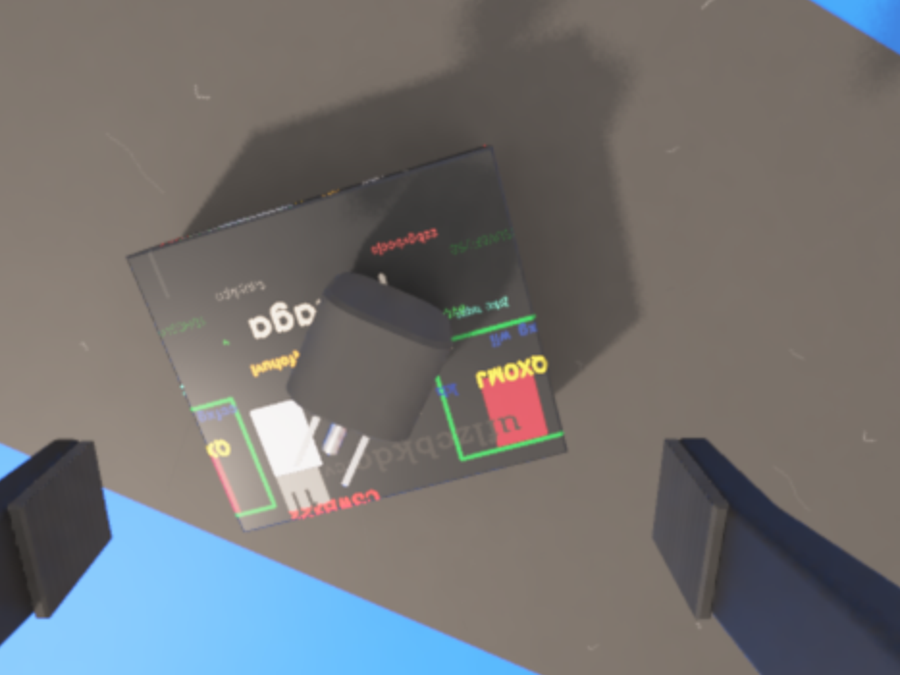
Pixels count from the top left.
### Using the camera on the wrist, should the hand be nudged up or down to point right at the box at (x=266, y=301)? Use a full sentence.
As shown by the wrist cam, the gripper reaches the box at (x=266, y=301) in aim by moving up.

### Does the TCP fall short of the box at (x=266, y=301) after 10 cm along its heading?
no

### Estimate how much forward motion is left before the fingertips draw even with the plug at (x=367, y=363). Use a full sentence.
Counting only the direction the gripper points, the plug at (x=367, y=363) is ahead of the jaw tips by 2.8 cm.

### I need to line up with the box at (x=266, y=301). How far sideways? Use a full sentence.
With respect to the gripper tips, the lateral displacement of the box at (x=266, y=301) is 3.5 cm to the left.

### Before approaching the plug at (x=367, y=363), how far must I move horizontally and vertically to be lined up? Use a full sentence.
For the TCP to aim directly at the plug at (x=367, y=363), the required in-plane correction is 0.4 cm to the left and 1.4 cm up.

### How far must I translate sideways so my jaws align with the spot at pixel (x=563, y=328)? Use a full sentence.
The side offset from the fingertips to the spot at pixel (x=563, y=328) works out to 5.3 cm to the right.

